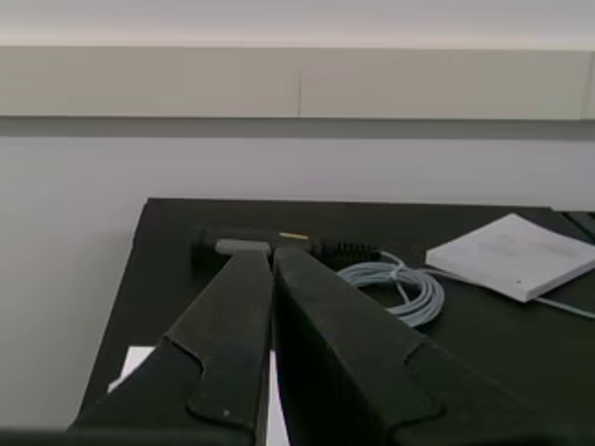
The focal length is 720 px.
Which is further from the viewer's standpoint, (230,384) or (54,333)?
(54,333)

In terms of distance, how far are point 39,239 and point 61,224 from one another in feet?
0.160

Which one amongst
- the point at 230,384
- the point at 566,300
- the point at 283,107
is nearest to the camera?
the point at 230,384

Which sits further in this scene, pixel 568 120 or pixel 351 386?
pixel 568 120

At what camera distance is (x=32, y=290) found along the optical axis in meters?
1.250

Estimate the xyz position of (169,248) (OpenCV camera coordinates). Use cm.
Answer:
(-18.2, 3.6, 101.4)

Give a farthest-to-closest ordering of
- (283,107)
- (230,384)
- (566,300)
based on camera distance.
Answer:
(283,107) → (566,300) → (230,384)

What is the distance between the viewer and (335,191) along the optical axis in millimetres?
1267

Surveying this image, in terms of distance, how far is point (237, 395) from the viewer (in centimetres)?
6.4

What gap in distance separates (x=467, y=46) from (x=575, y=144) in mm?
270

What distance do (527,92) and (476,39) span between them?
0.128 m

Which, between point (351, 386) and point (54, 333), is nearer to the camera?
point (351, 386)

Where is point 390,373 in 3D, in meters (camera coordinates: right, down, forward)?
(0.008, 0.014, 0.070)

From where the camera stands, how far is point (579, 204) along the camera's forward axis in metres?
1.336

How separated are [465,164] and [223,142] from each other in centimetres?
42.1

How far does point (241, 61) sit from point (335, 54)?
15.2 cm

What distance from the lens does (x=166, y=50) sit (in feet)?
3.641

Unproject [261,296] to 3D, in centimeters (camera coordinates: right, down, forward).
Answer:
(-0.4, 0.9, 8.7)

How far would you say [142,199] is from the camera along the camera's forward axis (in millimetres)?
1217

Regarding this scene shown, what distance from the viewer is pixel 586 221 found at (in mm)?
1225

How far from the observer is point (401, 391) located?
0.217 feet

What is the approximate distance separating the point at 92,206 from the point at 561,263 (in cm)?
73.1

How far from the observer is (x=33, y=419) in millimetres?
1350
